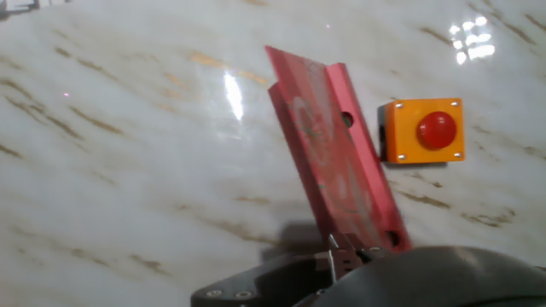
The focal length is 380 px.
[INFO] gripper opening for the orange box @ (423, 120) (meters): 0.085
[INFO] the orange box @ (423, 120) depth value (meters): 0.423
